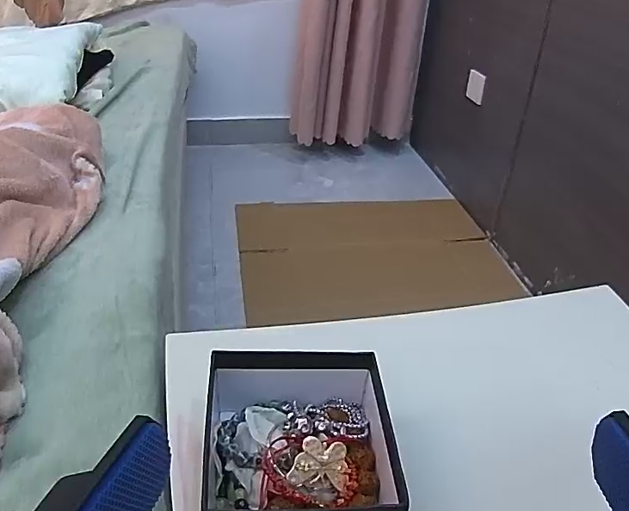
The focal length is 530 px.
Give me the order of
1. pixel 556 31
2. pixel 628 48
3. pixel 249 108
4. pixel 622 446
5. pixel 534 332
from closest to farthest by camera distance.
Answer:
1. pixel 622 446
2. pixel 534 332
3. pixel 628 48
4. pixel 556 31
5. pixel 249 108

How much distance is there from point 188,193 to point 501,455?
1.38 m

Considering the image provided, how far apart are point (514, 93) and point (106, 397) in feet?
4.07

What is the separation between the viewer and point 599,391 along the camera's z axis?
0.39m

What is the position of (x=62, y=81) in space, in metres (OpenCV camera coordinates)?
(-0.421, -0.284, 0.769)

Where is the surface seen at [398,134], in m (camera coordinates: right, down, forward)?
(0.300, -0.441, 1.874)

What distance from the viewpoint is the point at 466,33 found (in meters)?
1.48

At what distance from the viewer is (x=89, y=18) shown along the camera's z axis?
154.1cm

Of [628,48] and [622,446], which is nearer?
[622,446]

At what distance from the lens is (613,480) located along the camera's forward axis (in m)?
0.09

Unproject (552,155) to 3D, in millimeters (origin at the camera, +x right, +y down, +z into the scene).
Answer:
(550, -239, 1130)

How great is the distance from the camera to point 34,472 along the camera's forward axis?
0.30 meters

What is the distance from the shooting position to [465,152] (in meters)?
1.55

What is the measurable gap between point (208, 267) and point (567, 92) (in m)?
0.94

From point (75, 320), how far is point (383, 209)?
1.22 meters

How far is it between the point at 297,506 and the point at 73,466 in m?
0.16

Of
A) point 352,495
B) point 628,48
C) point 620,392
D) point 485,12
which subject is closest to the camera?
point 352,495

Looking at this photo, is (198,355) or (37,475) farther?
(198,355)

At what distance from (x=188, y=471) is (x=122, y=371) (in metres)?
0.11

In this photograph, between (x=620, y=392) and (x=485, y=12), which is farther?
(x=485, y=12)

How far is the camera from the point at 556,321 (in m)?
0.46

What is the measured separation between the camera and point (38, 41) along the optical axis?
0.84 m

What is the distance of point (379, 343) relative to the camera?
429 mm
